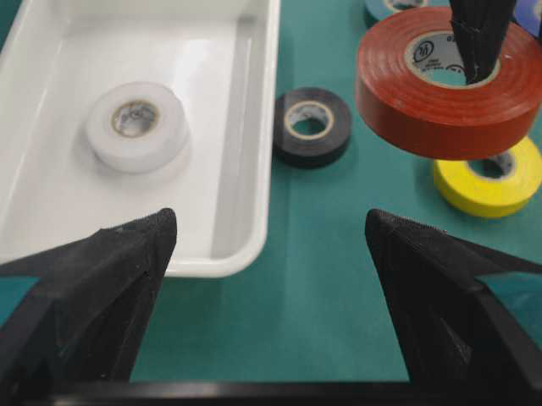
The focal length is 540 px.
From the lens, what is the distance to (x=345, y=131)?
0.409 metres

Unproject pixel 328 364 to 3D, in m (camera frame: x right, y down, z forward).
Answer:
(0.041, 0.105, 0.341)

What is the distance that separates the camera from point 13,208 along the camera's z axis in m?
0.410

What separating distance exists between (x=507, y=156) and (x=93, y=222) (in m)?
0.309

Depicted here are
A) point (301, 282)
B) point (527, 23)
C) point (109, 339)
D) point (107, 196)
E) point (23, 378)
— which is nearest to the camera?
point (23, 378)

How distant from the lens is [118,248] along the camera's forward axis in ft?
0.393

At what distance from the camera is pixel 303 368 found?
1.117 feet

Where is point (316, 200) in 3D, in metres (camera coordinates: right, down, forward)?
(0.039, 0.001, 0.400)

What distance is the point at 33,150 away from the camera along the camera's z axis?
1.431 ft

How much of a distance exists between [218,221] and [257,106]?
0.301 ft

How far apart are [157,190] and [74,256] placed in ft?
0.992

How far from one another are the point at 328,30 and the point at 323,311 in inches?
10.24

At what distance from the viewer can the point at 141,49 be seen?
1.594ft

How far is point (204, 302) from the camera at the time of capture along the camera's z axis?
365 millimetres

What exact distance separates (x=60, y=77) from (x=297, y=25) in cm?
21.7

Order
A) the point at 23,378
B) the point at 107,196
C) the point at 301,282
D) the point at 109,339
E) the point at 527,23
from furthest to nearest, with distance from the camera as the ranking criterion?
the point at 527,23
the point at 107,196
the point at 301,282
the point at 109,339
the point at 23,378

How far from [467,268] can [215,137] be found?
0.341 m

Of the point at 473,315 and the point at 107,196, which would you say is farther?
the point at 107,196

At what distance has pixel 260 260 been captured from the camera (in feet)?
1.242

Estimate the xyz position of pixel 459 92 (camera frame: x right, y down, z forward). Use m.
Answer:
(0.086, -0.047, 0.235)

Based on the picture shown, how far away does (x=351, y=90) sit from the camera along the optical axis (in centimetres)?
45.0

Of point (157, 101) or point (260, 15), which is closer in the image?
point (157, 101)

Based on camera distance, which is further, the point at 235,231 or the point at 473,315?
the point at 235,231
